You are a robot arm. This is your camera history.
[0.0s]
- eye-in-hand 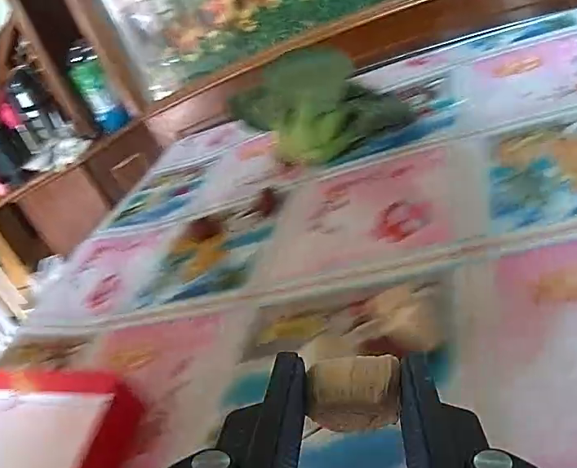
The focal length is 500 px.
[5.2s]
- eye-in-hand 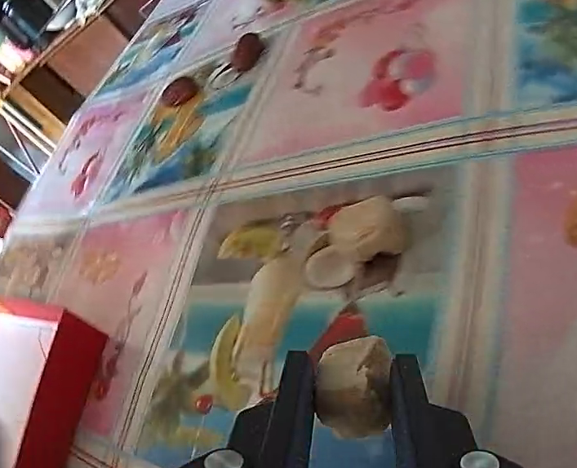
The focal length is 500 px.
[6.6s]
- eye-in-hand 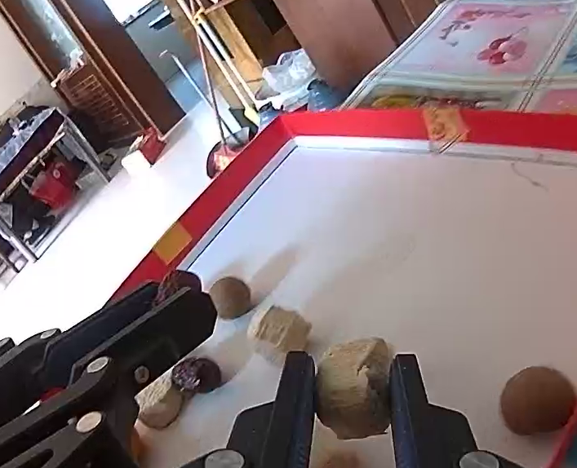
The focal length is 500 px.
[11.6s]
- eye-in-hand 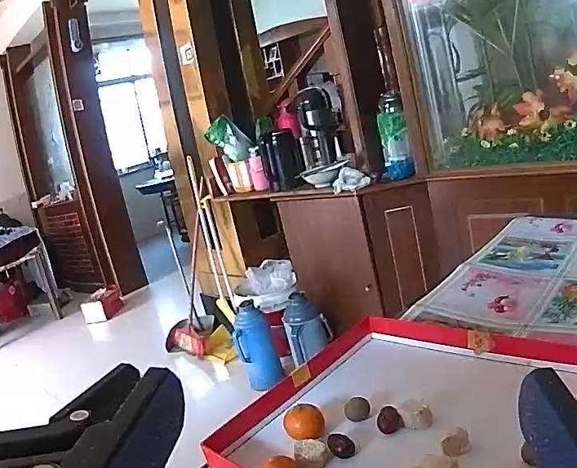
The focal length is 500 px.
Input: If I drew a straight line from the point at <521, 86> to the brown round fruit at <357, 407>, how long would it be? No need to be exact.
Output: 140 centimetres
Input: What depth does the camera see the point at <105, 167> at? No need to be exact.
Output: 373 centimetres
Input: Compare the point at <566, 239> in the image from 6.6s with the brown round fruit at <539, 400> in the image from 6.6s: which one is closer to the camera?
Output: the brown round fruit at <539, 400> in the image from 6.6s
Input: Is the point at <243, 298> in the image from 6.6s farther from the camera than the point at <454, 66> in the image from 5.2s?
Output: yep
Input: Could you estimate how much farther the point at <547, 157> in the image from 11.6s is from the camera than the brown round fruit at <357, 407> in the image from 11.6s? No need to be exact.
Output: 103 centimetres
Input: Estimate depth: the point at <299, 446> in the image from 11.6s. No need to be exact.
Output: 38 centimetres
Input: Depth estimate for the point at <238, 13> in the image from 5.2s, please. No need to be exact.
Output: 41 centimetres
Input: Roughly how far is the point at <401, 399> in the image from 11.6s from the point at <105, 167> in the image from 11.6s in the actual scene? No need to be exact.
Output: 369 centimetres
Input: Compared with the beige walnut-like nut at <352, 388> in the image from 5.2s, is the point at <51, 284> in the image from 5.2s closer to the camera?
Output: nope
